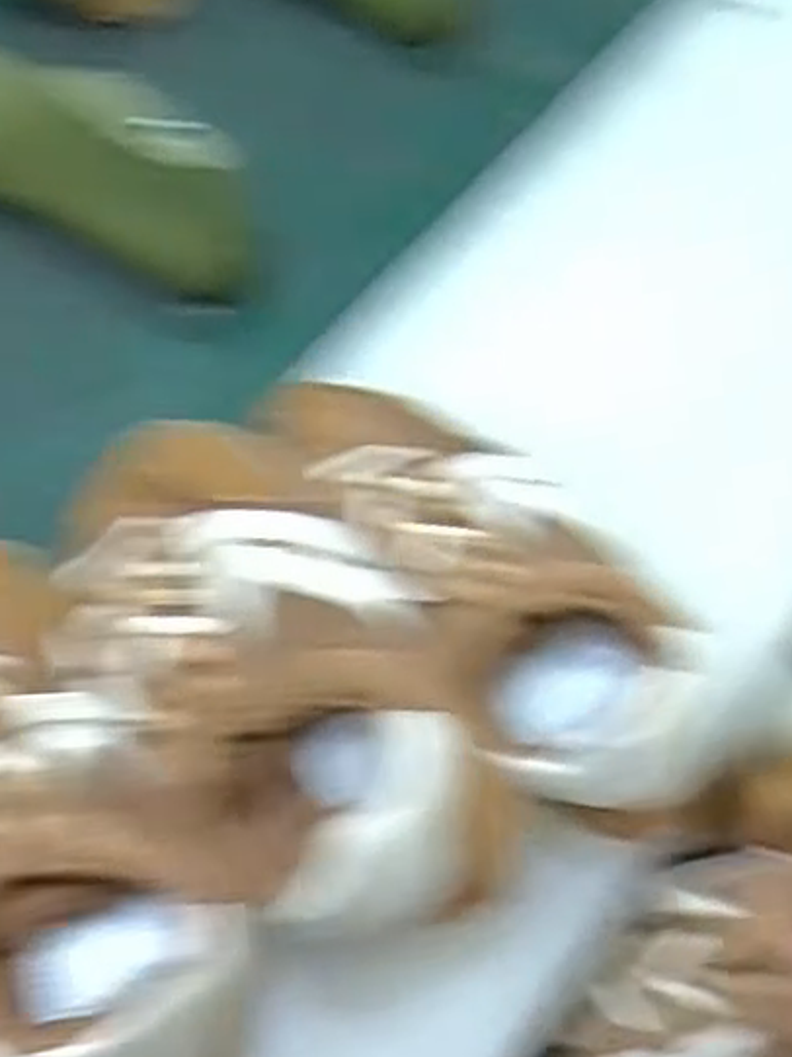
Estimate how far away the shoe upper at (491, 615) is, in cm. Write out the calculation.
Endpoints: (328, 383), (651, 825)
True size ≈ 21.2 cm
Size in pixels = √((651 − 328)² + (825 − 383)²) = 547 px
Focal length ≈ 1410 px
Depth = focal length × true size / size in pixels = 1410 × 21.2 / 547 = 54.6 cm
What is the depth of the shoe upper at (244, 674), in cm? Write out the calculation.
Endpoints: (293, 398), (293, 929)
True size ≈ 18.7 cm
Size in pixels = 929 − 398 = 531 px
Depth = focal length × true size / size in pixels = 1410 × 18.7 / 531 = 49.7 cm
